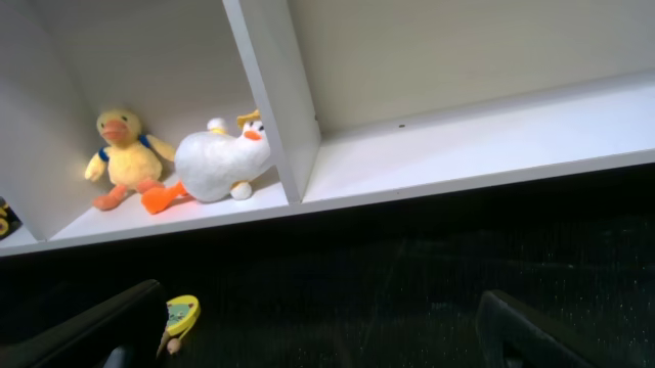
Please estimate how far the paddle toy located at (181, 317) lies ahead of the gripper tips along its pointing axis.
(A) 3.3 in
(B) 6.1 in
B

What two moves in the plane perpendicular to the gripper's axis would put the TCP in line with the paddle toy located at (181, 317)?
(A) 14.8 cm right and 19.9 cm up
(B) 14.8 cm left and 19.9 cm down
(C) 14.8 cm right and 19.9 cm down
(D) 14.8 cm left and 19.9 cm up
B

